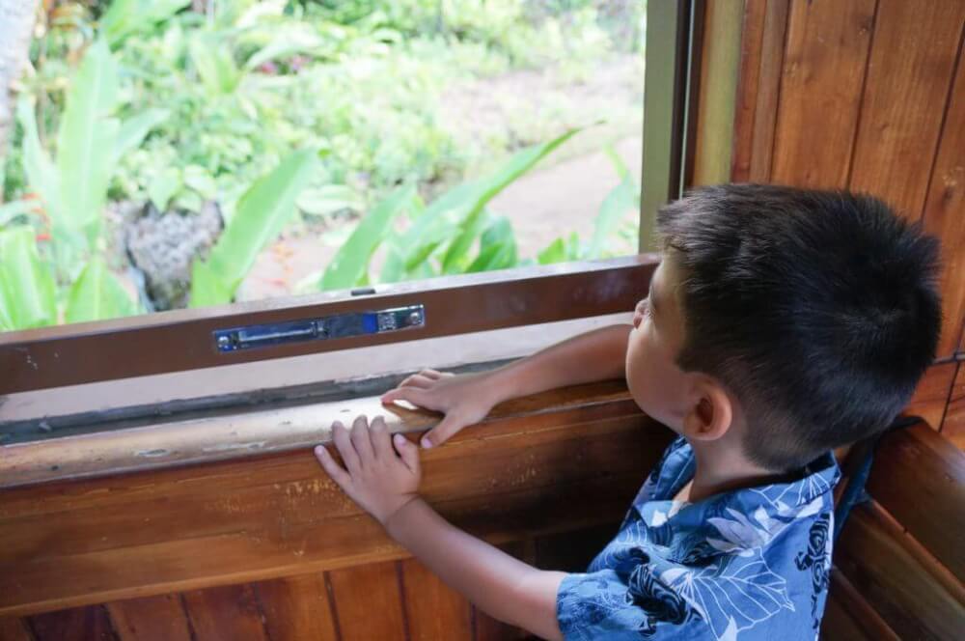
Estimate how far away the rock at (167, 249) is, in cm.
207.0
